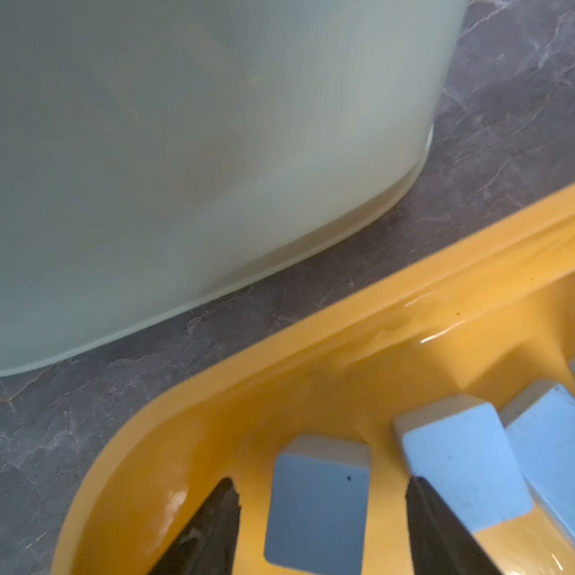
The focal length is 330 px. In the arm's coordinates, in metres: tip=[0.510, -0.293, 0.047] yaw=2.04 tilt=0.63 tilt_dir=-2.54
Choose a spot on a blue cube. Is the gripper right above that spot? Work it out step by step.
Blue cube: at (318, 513)
Spot straight below the gripper: (324, 478)
Offset right in the image ~ -0.002 m
Offset up in the image ~ -0.010 m
Image right, in the arm's axes = (cos(yaw), sin(yaw)) = (cos(2.04), sin(2.04)) = (-0.452, 0.892)
Image up, in the arm's axes = (-sin(yaw), cos(yaw)) = (-0.892, -0.452)
Move = offset right * image right + offset up * image up = -0.002 * (-0.452, 0.892) + (-0.010) * (-0.892, -0.452) = (0.010, 0.003) m
New position = tip + move = (0.510, -0.293) + (0.010, 0.003) = (0.520, -0.290) m
Distance to move = sqrt(0.010**2 + 0.003**2) = 0.010 m
Lined up (within 0.02 m)? 0.010 < 0.02, so yes
